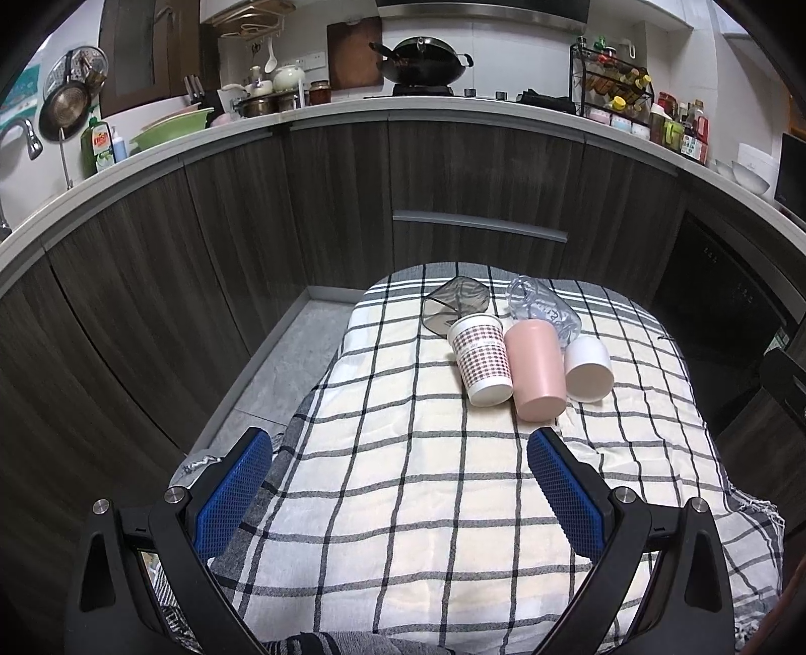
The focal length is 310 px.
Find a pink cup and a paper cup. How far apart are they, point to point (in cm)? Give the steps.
Pink cup: pixel (533, 344), depth ≈ 33.7 cm
Paper cup: pixel (477, 335), depth ≈ 35.1 cm
Difference in the image plane ≈ 6.6 cm
Depth difference = 35.1 − 33.7 = 1.4 cm
Total distance = √(difference in the image plane² + depth difference²) = √(6.6² + 1.4²) = 6.7 cm
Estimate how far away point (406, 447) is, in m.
0.315
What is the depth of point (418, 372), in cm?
39.2
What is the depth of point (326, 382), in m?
0.385
